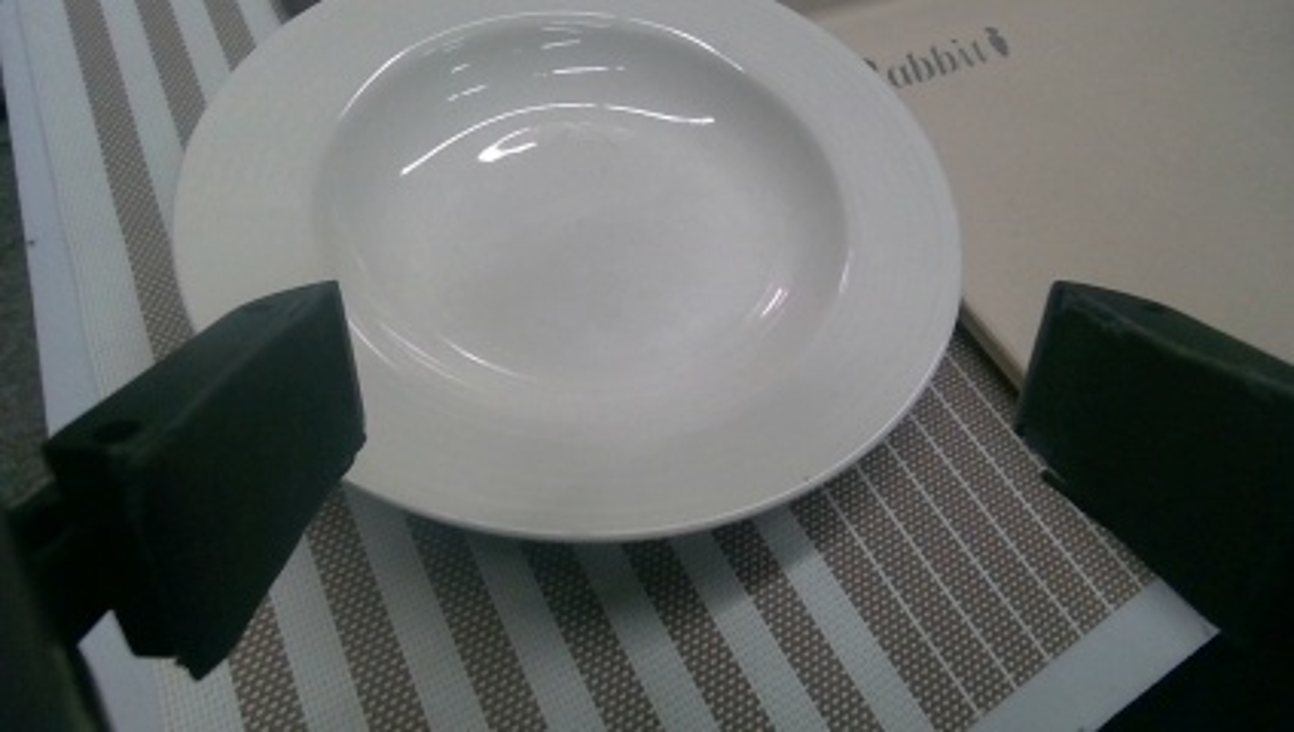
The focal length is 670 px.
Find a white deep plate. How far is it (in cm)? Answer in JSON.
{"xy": [608, 190], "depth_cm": 21.9}
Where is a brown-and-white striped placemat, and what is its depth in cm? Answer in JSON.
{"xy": [886, 608], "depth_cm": 16.7}
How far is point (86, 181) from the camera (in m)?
0.204
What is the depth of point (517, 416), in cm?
15.6
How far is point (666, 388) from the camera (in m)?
0.181
